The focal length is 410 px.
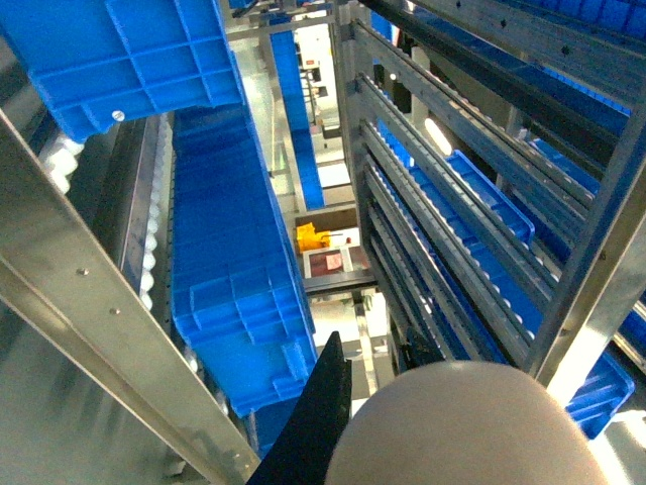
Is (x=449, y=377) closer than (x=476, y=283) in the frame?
Yes

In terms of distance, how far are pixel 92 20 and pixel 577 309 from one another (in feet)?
1.80

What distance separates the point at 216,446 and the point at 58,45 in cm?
53.4

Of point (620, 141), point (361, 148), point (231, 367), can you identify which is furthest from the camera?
point (361, 148)

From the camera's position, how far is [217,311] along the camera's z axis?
0.52 metres

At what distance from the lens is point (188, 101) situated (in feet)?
1.21

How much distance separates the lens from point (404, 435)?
7.4 centimetres

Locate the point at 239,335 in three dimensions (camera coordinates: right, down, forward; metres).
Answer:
(-0.124, 0.113, 0.552)

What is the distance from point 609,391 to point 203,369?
2.341 ft

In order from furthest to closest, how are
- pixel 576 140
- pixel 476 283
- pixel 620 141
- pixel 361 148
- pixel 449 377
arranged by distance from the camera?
pixel 361 148, pixel 476 283, pixel 576 140, pixel 620 141, pixel 449 377

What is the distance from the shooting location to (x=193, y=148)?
0.84 m

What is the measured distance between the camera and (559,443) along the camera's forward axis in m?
0.07

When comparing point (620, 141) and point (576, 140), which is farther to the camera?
point (576, 140)

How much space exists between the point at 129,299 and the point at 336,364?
0.35 meters

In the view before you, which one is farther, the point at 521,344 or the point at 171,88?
the point at 521,344

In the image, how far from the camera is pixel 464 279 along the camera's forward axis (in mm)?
861

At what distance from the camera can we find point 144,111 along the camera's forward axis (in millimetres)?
367

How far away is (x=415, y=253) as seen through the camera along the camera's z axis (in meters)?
1.16

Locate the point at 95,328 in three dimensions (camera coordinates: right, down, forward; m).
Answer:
(-0.231, 0.076, 0.399)

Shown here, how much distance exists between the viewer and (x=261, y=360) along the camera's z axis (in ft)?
1.95

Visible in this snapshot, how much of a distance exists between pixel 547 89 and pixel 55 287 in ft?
1.89

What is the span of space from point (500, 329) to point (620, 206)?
43.1cm

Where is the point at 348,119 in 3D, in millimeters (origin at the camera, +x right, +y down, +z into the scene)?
(52, -404, 1246)
